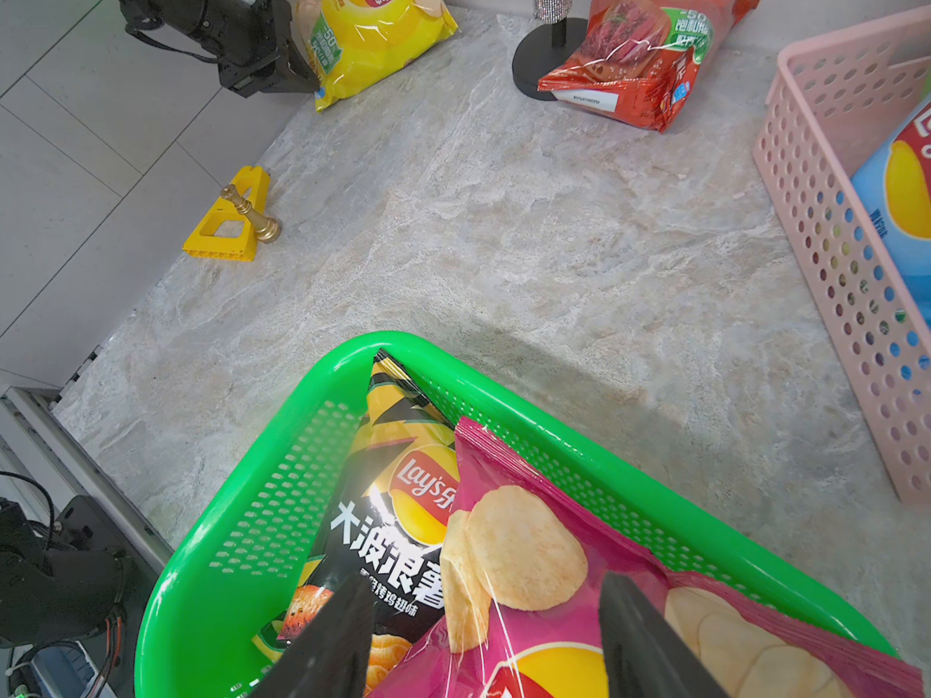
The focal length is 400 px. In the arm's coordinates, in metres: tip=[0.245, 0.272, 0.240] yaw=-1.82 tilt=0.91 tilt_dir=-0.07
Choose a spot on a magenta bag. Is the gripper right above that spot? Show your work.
Magenta bag: at (536, 657)
Going straight down, the gripper lands at: (534, 577)
Error right in the image ≈ 0.000 m
Error up in the image ≈ -0.027 m
Image right, in the arm's axes = (cos(yaw), sin(yaw)) = (cos(-1.82), sin(-1.82)) = (-0.247, -0.969)
Image up, in the arm's axes = (-sin(yaw), cos(yaw)) = (0.969, -0.247)
Move = error right × image right + error up × image up = 0.000 × (-0.247, -0.969) + (-0.027) × (0.969, -0.247) = (-0.026, 0.007) m
Goal = tip + move = (0.245, 0.272) + (-0.026, 0.007) = (0.219, 0.279) m
Distance to move = √((-0.026)² + 0.007²) = 0.027 m
Lined up (within 0.02 m)? 0.027 ≥ 0.02, so no
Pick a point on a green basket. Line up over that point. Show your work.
Green basket: at (228, 578)
Going straight down, the gripper lands at: (534, 577)
Error right in the image ≈ -0.224 m
Error up in the image ≈ -0.007 m
Image right, in the arm's axes = (cos(yaw), sin(yaw)) = (cos(-1.82), sin(-1.82)) = (-0.247, -0.969)
Image up, in the arm's axes = (-sin(yaw), cos(yaw)) = (0.969, -0.247)
Move = error right × image right + error up × image up = -0.224 × (-0.247, -0.969) + (-0.007) × (0.969, -0.247) = (0.049, 0.219) m
Goal = tip + move = (0.245, 0.272) + (0.049, 0.219) = (0.294, 0.491) m
Distance to move = √(0.049² + 0.219²) = 0.224 m
Lined up before moving (within 0.02 m)? 0.224 ≥ 0.02, so no
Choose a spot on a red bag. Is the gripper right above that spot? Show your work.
Red bag: at (654, 34)
Going straight down, the gripper lands at: (534, 577)
Error right in the image ≈ 0.117 m
Error up in the image ≈ 0.398 m
Image right, in the arm's axes = (cos(yaw), sin(yaw)) = (cos(-1.82), sin(-1.82)) = (-0.247, -0.969)
Image up, in the arm's axes = (-sin(yaw), cos(yaw)) = (0.969, -0.247)
Move = error right × image right + error up × image up = 0.117 × (-0.247, -0.969) + 0.398 × (0.969, -0.247) = (0.357, -0.212) m
Goal = tip + move = (0.245, 0.272) + (0.357, -0.212) = (0.602, 0.060) m
Distance to move = √(0.357² + (-0.212)²) = 0.415 m
Lined up (within 0.02 m)? 0.415 ≥ 0.02, so no
